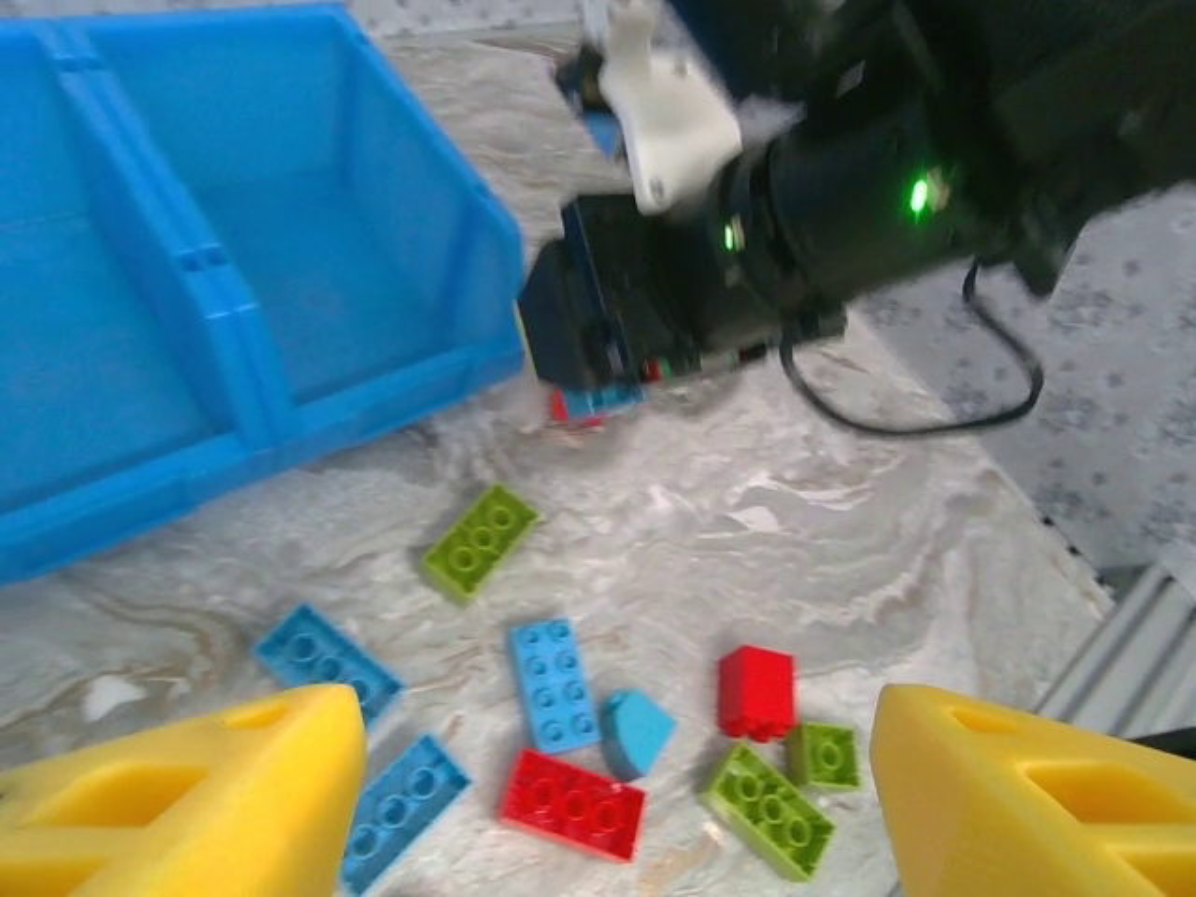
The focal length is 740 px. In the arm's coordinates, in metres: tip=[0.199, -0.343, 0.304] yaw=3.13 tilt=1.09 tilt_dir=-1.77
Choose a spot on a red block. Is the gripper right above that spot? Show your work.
Red block: at (755, 692)
Spot straight below the gripper: (397, 886)
Error right in the image ≈ 0.166 m
Error up in the image ≈ 0.092 m
Image right, in the arm's axes = (cos(yaw), sin(yaw)) = (cos(3.13), sin(3.13)) = (-1.000, 0.012)
Image up, in the arm's axes = (-sin(yaw), cos(yaw)) = (-0.012, -1.000)
Move = error right × image right + error up × image up = 0.166 × (-1.000, 0.012) + 0.092 × (-0.012, -1.000) = (-0.167, -0.090) m
Target = tip + move = (0.199, -0.343) + (-0.167, -0.090) = (0.032, -0.433) m
Length of the move = √((-0.167)² + (-0.090)²) = 0.190 m
Lined up (within 0.02 m)? 0.190 ≥ 0.02, so no
